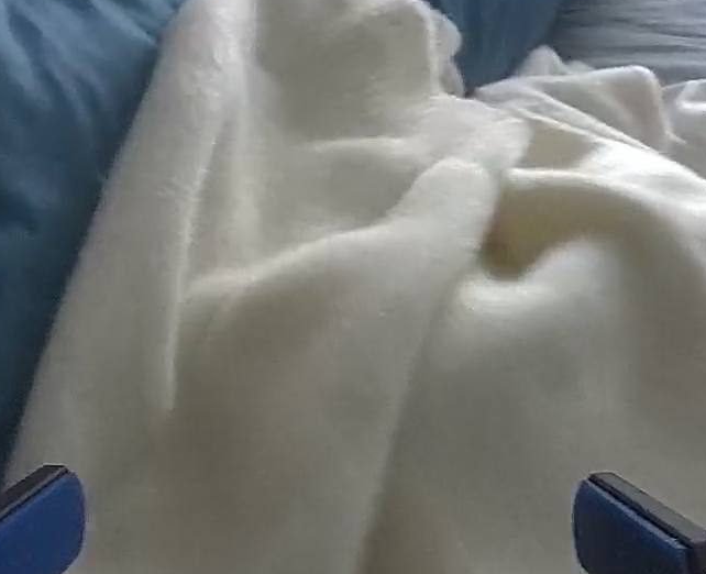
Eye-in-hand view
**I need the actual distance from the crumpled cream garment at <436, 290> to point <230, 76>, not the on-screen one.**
4.7 inches

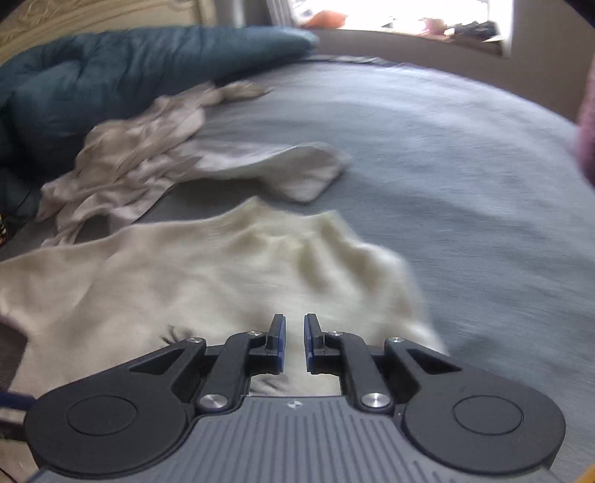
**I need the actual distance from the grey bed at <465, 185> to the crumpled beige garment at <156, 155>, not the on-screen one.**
19.8 inches

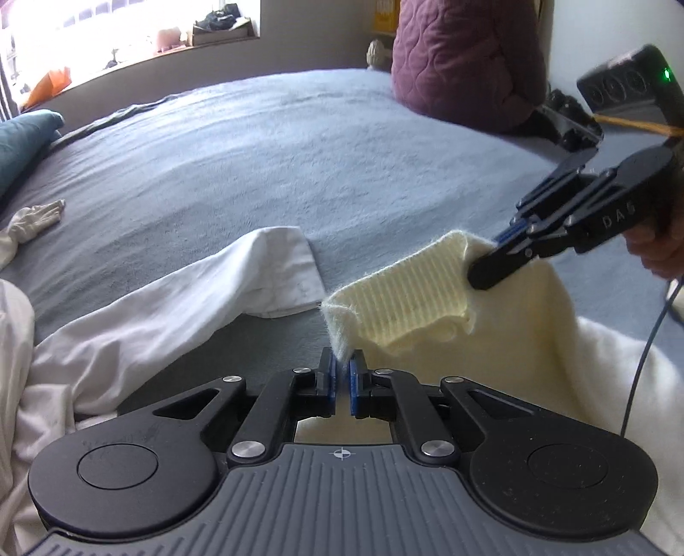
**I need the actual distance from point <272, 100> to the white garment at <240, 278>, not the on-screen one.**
25.9 inches

